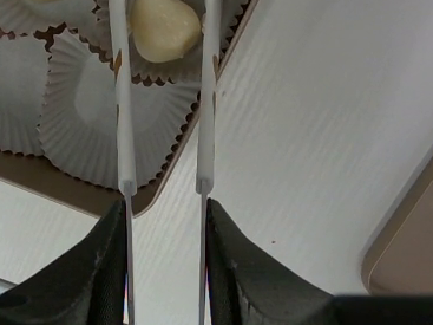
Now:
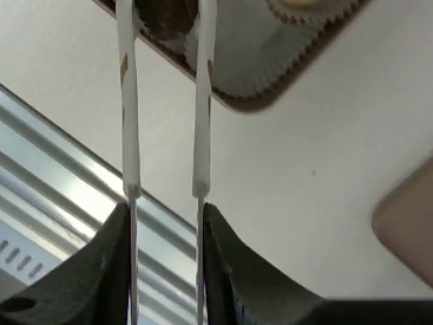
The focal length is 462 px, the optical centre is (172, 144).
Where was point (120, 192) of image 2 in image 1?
hidden
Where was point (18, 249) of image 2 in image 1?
out of view
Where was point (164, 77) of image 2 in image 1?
hidden
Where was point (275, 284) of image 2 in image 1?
on the gripper
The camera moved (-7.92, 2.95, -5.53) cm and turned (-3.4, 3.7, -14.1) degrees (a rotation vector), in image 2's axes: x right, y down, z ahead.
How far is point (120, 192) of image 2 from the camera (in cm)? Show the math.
Same point in image 1: hidden, so can't triangulate
Depth by eye ≈ 34.5 cm
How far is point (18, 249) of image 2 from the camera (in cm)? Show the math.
Same point in image 1: out of view, so can't triangulate
Depth by eye ≈ 36.1 cm
